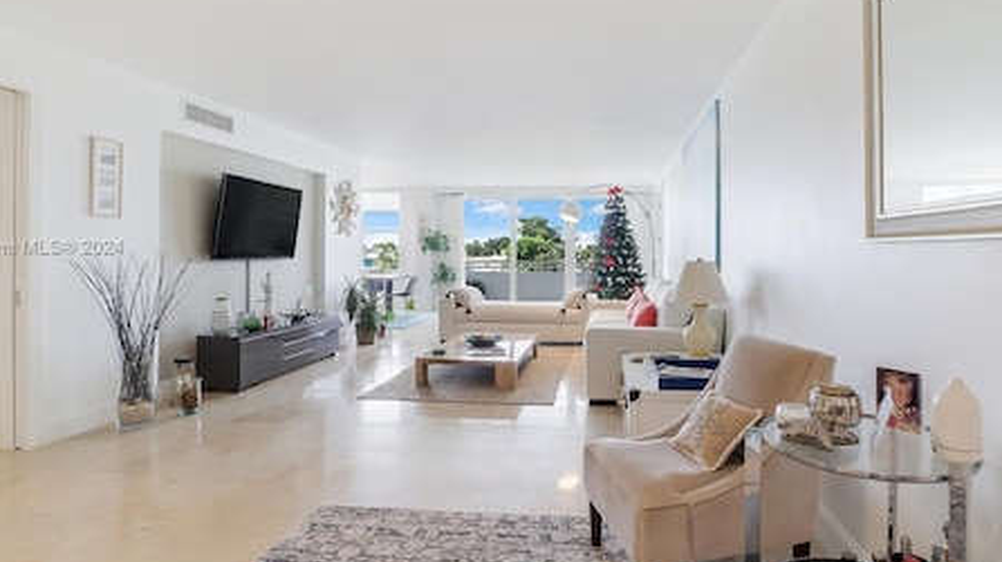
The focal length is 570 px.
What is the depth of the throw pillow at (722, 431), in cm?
205.7
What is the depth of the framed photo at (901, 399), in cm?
164.8
